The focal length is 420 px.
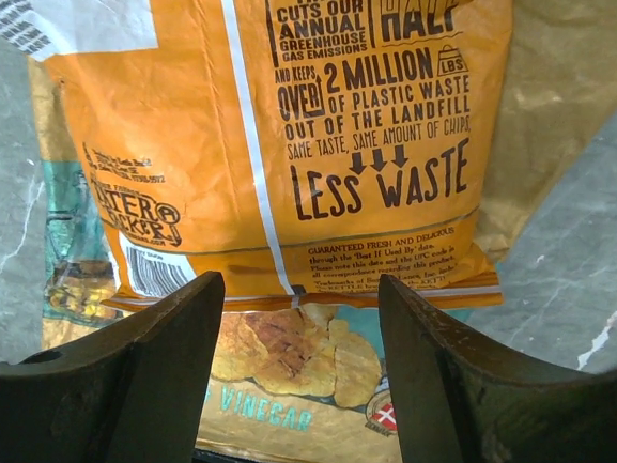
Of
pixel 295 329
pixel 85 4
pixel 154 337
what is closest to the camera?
pixel 154 337

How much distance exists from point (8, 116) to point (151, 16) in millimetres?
142

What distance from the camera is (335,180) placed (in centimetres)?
13.9

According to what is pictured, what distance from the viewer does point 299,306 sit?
0.642ft

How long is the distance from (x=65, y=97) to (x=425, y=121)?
0.12 m

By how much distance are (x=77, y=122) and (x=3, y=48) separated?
98 mm

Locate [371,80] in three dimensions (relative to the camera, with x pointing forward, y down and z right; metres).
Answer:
(0.127, -0.046, 0.019)

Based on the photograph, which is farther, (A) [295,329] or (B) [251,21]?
(A) [295,329]

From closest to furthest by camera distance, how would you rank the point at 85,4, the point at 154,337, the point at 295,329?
the point at 154,337 < the point at 85,4 < the point at 295,329

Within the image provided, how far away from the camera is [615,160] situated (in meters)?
0.17

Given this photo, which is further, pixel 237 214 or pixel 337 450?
pixel 337 450

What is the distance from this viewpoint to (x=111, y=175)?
0.481 ft

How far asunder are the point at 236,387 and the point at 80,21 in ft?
0.54

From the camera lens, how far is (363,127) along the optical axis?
0.13m

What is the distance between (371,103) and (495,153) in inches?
2.33

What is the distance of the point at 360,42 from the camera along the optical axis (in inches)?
4.86

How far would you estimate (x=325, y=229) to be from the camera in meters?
0.15

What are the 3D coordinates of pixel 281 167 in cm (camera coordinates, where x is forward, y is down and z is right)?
(13.8, -2.1, -0.9)

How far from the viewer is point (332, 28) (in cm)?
12.2

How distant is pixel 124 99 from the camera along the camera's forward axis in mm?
128

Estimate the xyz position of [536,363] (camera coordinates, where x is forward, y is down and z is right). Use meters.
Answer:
(0.072, 0.023, 0.040)

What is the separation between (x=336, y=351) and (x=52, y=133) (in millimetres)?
155
